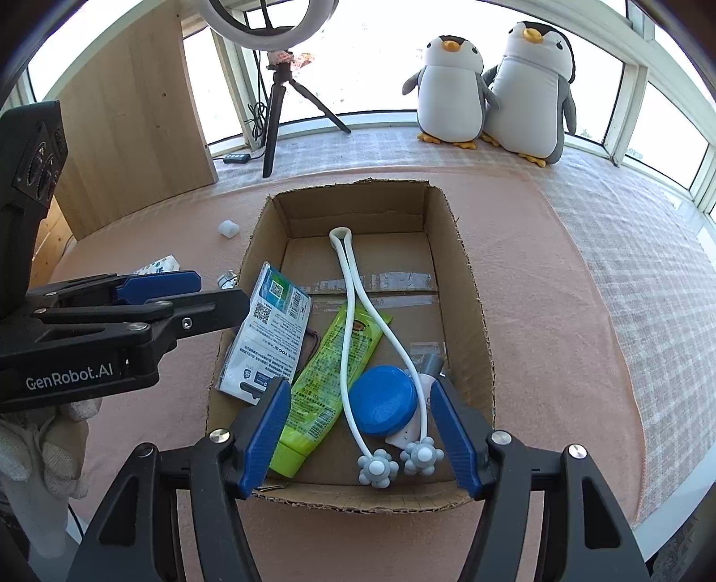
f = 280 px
- Roughly how far is the point at (x=485, y=274) from the point at (x=532, y=431) in the actual scene?
1. 27 centimetres
2. 15 centimetres
- 2
- Give me the direct distance from the point at (x=435, y=148) to the point at (x=328, y=216).
1. 41 centimetres
2. 12 centimetres
3. 18 centimetres
4. 27 centimetres
- 4
- How far from the camera would you say the point at (x=515, y=329) is?
1. 42 centimetres
2. 11 centimetres
3. 22 centimetres
4. 6 centimetres
- 3
- From the camera, how far is the point at (x=328, y=216)?
1. 27 centimetres
2. 56 centimetres
- 1
- Depth reading at the point at (x=435, y=148)?
1. 19 centimetres
2. 9 centimetres
3. 40 centimetres
- 3
- How far back from the lens is the point at (x=485, y=274)?
1. 36 centimetres
2. 12 centimetres
3. 18 centimetres
4. 25 centimetres
- 4
